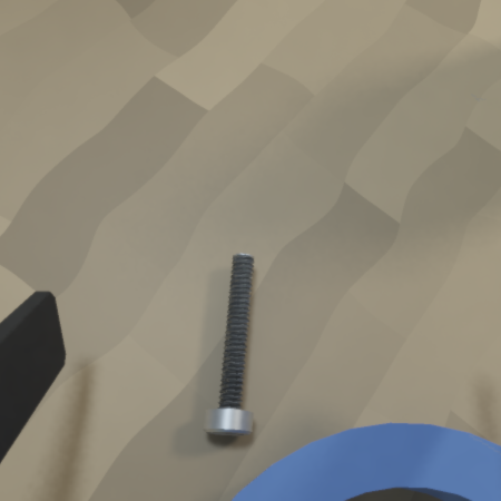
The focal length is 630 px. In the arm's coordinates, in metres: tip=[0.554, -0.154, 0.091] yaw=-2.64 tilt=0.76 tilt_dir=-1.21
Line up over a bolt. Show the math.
Bolt: at (234, 355)
Where the gripper would land, going straight down: (276, 352)
Gap right in the picture ≈ -0.010 m
Gap up in the picture ≈ -0.002 m
Picture right, in the arm's axes = (cos(yaw), sin(yaw)) = (cos(-2.64), sin(-2.64)) = (-0.877, -0.481)
Picture up, in the arm's axes = (-sin(yaw), cos(yaw)) = (0.481, -0.877)
Move = gap right × picture right + gap up × picture up = -0.010 × (-0.877, -0.481) + (-0.002) × (0.481, -0.877) = (0.008, 0.007) m
New position = tip + move = (0.554, -0.154) + (0.008, 0.007) = (0.562, -0.147) m
Distance to move = √(0.008² + 0.007²) = 0.011 m
Lined up already (within 0.02 m)? 0.011 < 0.02, so yes
